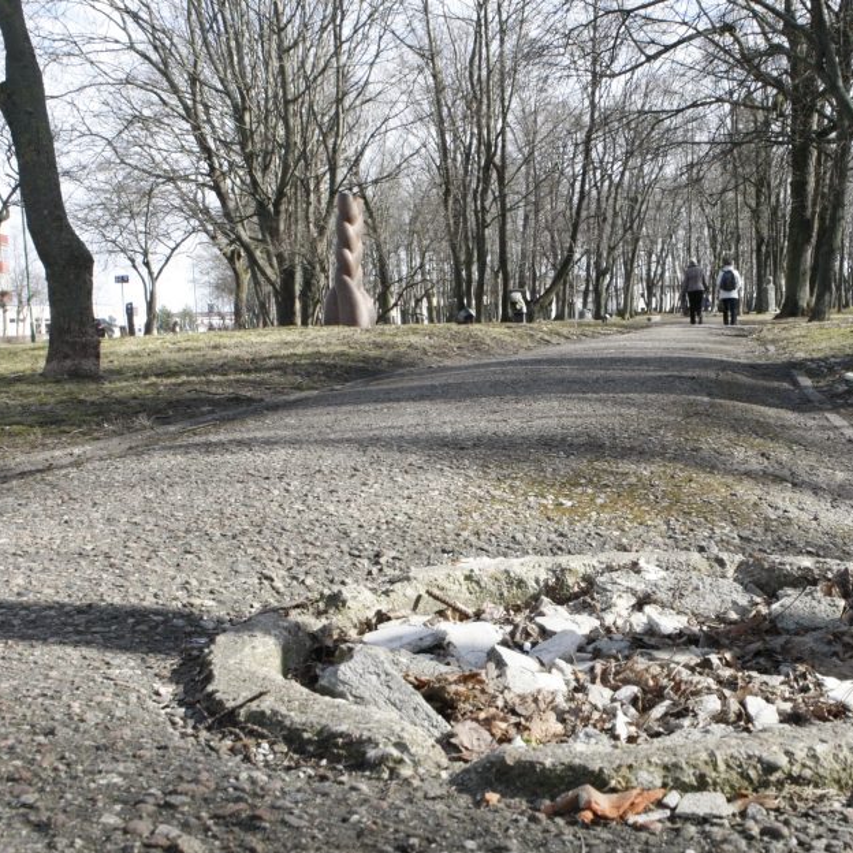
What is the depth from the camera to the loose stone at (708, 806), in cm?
197.9
